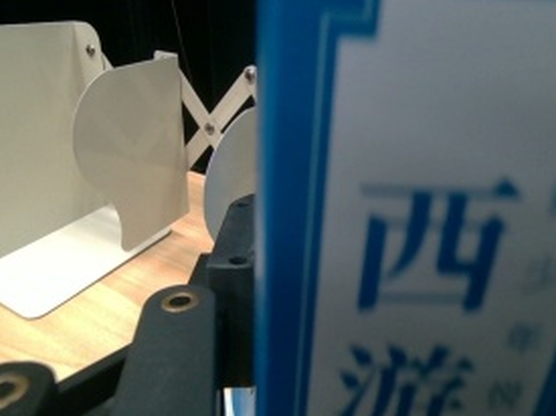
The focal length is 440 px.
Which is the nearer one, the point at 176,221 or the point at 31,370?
the point at 31,370

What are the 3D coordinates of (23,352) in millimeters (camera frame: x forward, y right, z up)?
(278, -157, -89)

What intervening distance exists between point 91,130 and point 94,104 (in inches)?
0.64

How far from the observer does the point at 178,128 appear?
348 mm

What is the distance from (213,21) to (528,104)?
1636mm

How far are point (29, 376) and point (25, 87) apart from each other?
333mm

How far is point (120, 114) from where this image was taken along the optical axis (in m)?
0.291

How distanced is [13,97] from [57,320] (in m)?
0.167

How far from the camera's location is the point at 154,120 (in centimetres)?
32.1

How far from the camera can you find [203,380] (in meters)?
0.062

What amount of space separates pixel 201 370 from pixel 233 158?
163 mm

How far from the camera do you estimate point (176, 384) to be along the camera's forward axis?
0.203ft

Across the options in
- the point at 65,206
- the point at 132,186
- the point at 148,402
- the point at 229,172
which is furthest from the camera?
the point at 65,206

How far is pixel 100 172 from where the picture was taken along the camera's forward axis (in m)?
0.292

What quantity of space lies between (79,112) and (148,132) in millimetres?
60

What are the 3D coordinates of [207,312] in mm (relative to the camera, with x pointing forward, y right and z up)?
(77, -12, -18)

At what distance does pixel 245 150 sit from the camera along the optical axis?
0.727 ft

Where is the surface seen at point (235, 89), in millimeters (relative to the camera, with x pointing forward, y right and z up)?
(309, -30, 84)

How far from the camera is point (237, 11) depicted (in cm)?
144.8

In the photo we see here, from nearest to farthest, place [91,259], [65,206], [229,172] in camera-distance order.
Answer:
[229,172] < [91,259] < [65,206]

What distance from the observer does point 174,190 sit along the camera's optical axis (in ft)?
1.198

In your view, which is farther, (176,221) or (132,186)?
(176,221)

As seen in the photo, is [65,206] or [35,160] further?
[65,206]
